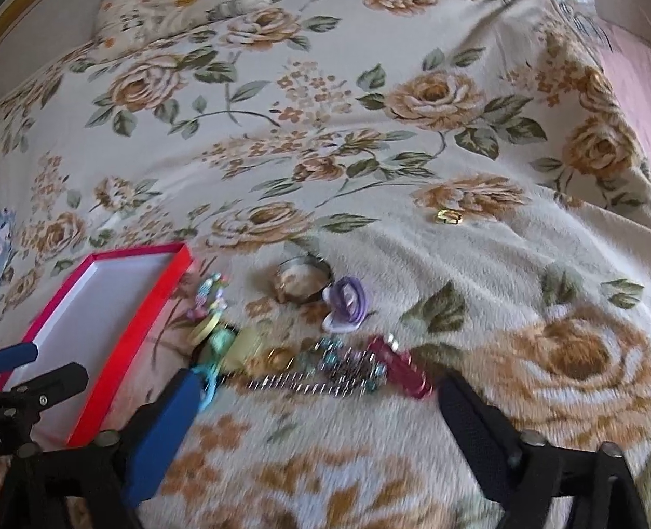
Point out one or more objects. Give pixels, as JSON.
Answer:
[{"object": "gold ring", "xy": [448, 216]}]

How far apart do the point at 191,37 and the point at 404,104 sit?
460 mm

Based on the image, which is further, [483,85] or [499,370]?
[483,85]

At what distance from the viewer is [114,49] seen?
488 mm

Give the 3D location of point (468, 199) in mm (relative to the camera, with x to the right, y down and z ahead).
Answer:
(180, -84, 369)

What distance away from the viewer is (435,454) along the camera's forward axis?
0.15 m

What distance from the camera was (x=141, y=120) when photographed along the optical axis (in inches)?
21.05

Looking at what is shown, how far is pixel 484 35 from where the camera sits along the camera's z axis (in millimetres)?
464

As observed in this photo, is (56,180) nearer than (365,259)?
No

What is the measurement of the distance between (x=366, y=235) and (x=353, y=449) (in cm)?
22.5

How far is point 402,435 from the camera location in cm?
17.1

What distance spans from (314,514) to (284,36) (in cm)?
69.8

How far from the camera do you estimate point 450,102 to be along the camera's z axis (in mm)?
511

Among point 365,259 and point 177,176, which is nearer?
point 365,259

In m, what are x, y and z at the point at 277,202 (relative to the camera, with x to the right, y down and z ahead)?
(-0.067, -0.089, 0.449)

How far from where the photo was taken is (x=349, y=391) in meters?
0.21

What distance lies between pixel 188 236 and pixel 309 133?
30.0cm

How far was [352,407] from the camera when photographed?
0.646ft
